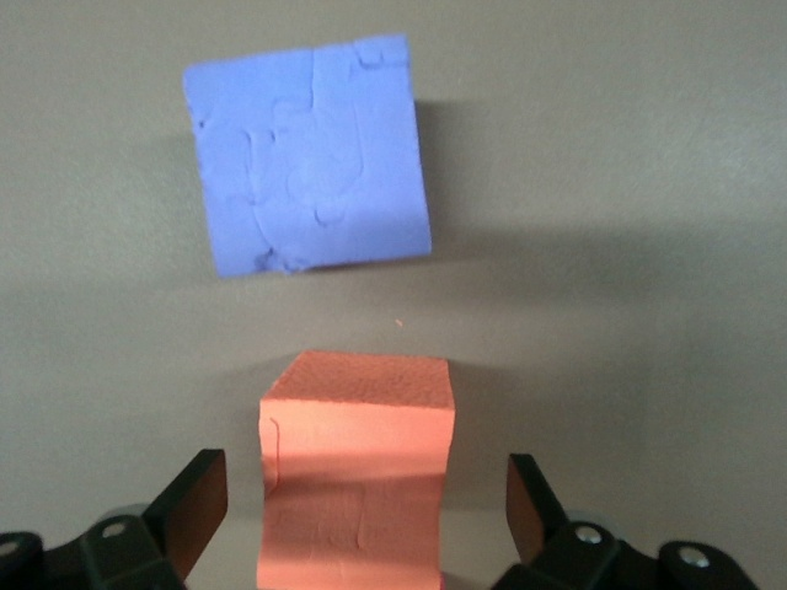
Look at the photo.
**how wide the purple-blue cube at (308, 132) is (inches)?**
2.4 inches

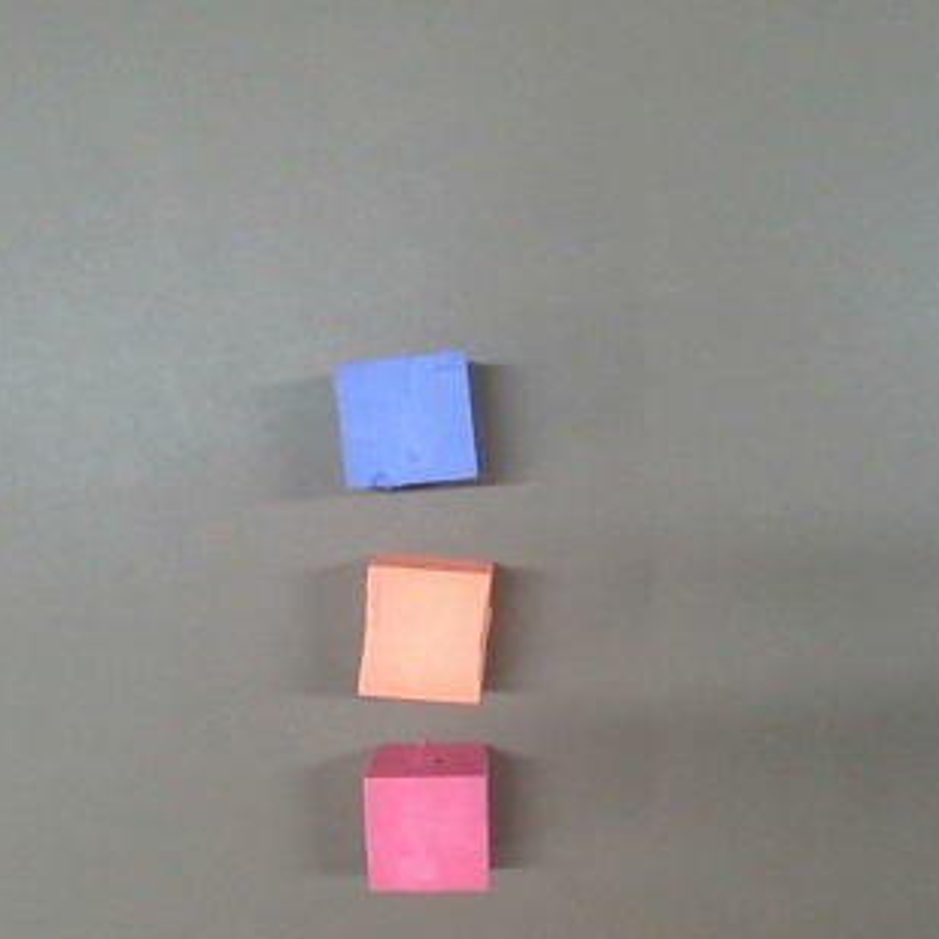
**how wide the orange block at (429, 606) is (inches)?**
2.3 inches

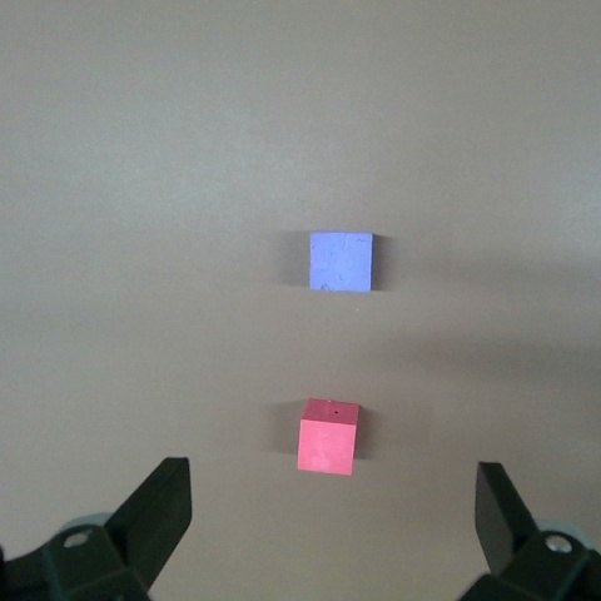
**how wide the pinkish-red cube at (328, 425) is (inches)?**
2.4 inches

